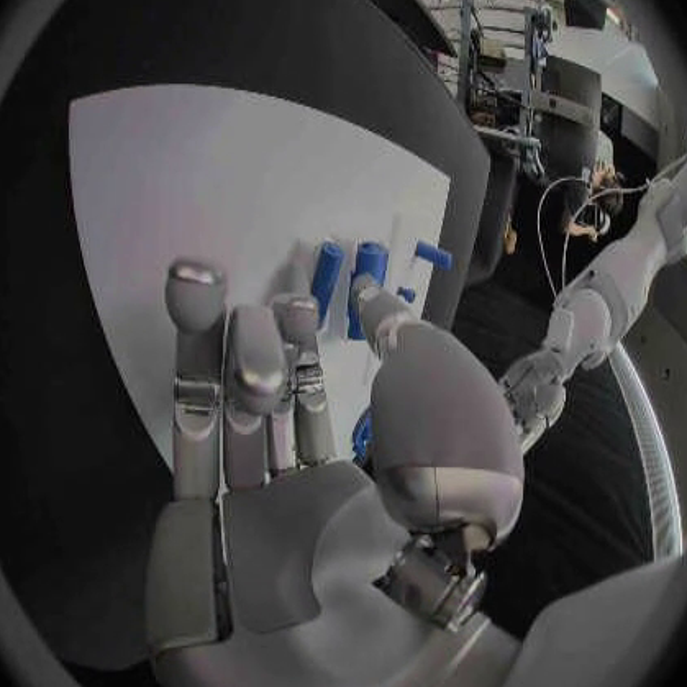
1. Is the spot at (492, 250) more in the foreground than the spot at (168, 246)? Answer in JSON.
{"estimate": false}
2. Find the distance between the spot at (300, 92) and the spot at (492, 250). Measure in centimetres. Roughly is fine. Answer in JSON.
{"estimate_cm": 155}
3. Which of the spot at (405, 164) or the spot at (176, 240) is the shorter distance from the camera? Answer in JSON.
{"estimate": "spot at (176, 240)"}
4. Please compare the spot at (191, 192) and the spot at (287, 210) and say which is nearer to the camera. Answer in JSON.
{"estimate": "spot at (191, 192)"}
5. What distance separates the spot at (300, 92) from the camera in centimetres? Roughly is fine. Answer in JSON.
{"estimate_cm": 9}
